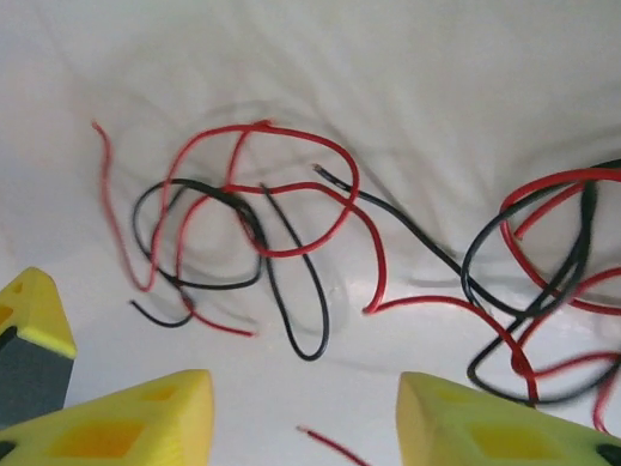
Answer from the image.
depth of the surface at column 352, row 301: 9.7 inches.
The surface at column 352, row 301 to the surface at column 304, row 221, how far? 1.9 inches.
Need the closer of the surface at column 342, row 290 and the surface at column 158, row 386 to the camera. The surface at column 158, row 386.
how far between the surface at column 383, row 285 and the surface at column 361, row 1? 5.1 inches.
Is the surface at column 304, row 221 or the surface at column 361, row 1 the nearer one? The surface at column 361, row 1.
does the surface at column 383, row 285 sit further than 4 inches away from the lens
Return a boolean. True
